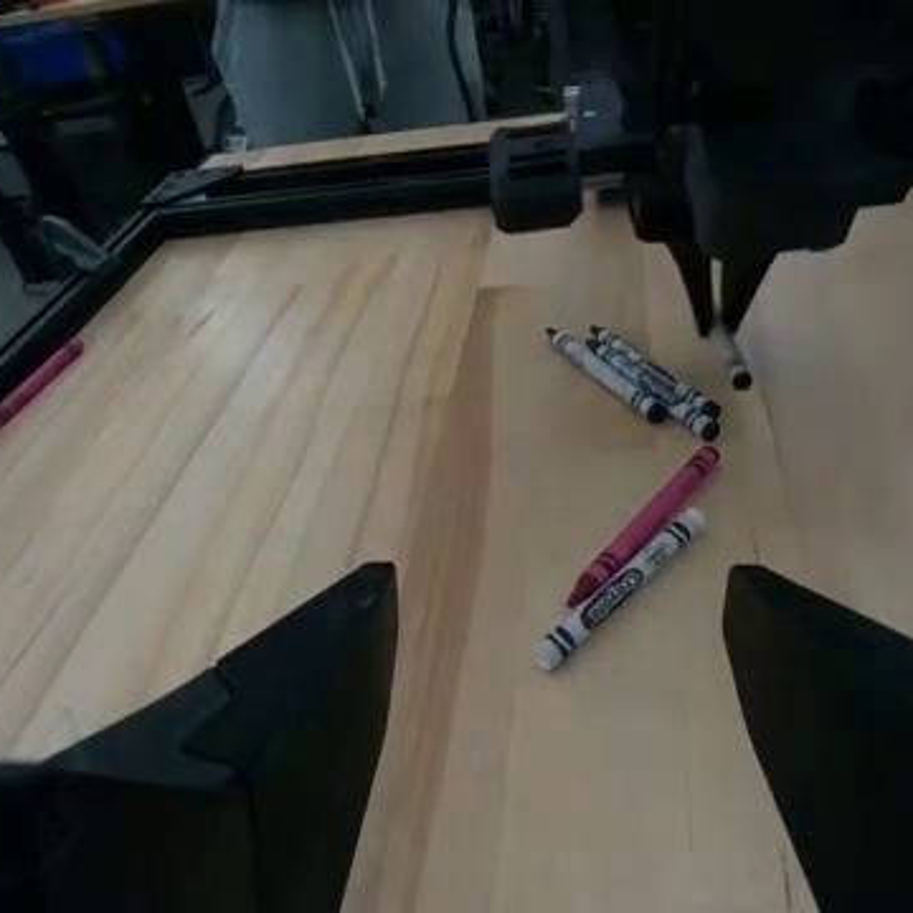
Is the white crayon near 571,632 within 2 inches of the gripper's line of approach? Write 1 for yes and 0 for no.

0

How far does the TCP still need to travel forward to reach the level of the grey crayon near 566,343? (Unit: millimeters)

Approximately 293 millimeters.

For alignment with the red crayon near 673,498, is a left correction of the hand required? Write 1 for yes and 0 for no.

0

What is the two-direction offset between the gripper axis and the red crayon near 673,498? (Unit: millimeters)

Right by 55 millimeters / down by 60 millimeters.

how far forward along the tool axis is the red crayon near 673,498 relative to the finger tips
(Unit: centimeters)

Roughly 18.3 centimeters.

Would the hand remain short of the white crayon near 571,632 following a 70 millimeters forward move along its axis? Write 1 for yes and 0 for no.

1

